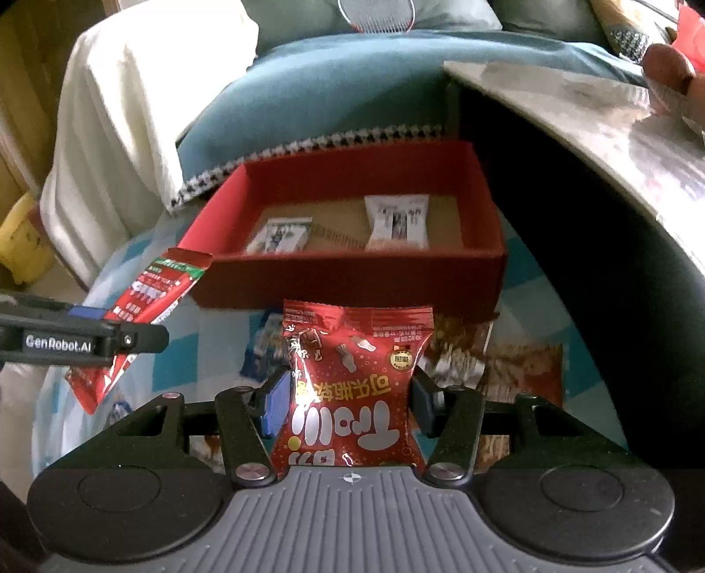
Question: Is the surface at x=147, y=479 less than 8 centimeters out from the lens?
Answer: Yes.

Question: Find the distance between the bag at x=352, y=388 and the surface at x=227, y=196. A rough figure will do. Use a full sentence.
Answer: Going straight from the bag at x=352, y=388 to the surface at x=227, y=196 covers 31 centimeters.

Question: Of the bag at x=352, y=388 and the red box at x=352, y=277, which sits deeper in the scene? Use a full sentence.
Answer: Between the bag at x=352, y=388 and the red box at x=352, y=277, the more distant from the lens is the red box.

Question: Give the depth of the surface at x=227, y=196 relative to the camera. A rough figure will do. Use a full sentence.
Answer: Relative to the camera, the surface at x=227, y=196 sits at a depth of 35 centimeters.

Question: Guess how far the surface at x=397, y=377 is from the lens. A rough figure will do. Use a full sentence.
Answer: In this image, the depth of the surface at x=397, y=377 is roughly 13 centimeters.

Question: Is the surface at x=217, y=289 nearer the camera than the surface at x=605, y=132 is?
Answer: No.

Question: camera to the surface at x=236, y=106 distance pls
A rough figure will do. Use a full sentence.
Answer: Along the camera's viewing axis, the surface at x=236, y=106 is 35 centimeters out.

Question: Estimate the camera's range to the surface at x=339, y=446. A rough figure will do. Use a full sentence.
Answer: The surface at x=339, y=446 sits 12 centimeters from the camera.

